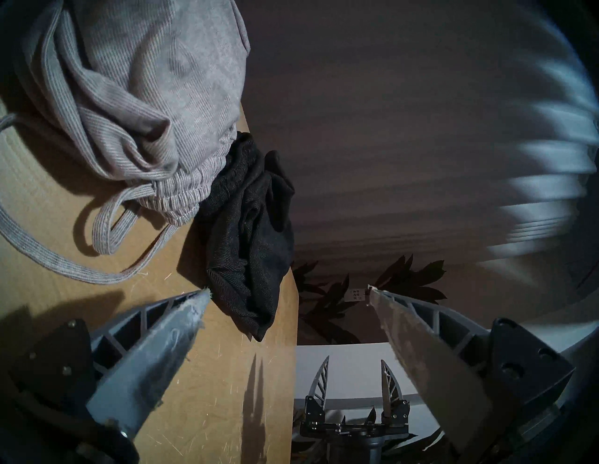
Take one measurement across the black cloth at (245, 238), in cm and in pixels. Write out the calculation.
Physical size ~ 25.2 cm
Opposite edges: (244, 325), (247, 133)
Apparent size = sqrt((247 - 244)**2 + (325 - 133)**2) = 192 px
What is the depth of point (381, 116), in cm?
87.4
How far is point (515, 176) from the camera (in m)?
1.024
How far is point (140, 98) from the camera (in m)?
0.089
